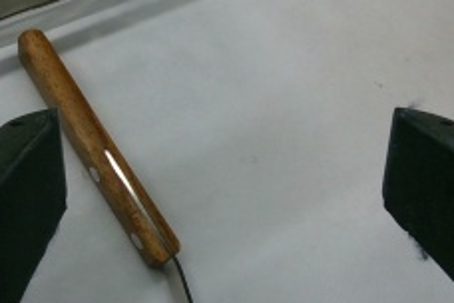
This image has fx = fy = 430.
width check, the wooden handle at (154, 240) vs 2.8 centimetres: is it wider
nope

